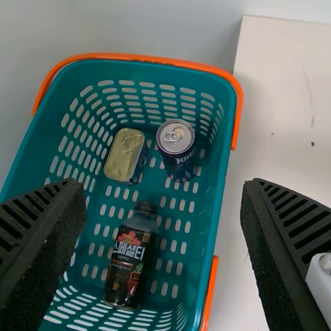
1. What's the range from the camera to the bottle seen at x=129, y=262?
41.1 centimeters
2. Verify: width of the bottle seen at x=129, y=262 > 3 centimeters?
Yes
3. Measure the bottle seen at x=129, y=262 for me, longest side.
16.2 centimeters
